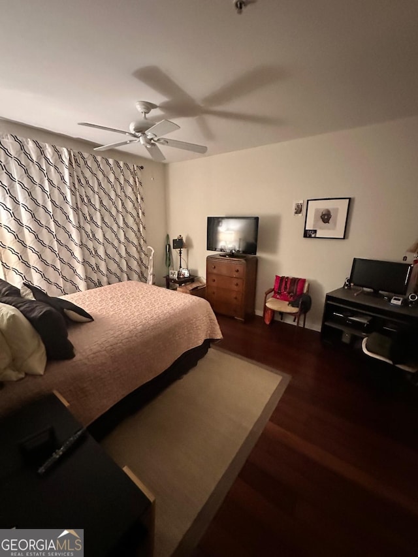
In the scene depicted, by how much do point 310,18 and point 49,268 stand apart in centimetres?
335

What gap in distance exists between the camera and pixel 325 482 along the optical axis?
1.35 meters

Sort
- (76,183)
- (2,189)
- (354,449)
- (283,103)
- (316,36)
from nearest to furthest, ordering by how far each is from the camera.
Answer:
(316,36) < (354,449) < (283,103) < (2,189) < (76,183)

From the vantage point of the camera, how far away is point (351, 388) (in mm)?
2096

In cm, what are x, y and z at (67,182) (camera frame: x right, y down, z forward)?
(-183, -124, 288)

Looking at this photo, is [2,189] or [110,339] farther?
[2,189]

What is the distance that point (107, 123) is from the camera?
8.29 ft

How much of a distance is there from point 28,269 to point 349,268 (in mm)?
3962

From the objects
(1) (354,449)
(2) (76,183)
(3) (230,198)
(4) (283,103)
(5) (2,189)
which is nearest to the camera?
(1) (354,449)

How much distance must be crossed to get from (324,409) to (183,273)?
295 cm

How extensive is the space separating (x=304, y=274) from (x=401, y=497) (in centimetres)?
229

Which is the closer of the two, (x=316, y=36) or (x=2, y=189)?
(x=316, y=36)

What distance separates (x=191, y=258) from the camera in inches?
170

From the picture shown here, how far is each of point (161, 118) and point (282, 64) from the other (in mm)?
1298

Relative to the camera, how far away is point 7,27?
1.23 meters

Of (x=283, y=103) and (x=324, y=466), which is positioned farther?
(x=283, y=103)

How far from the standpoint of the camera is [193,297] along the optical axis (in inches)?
95.3

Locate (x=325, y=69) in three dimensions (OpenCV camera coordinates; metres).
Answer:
(0.81, -1.44, 1.54)

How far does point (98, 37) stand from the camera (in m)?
1.31

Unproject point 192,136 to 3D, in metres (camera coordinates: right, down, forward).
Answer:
(-0.21, -1.77, 2.79)

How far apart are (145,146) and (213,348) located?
2324mm

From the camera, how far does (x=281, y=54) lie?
1.41 metres

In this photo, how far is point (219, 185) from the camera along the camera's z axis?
363 cm
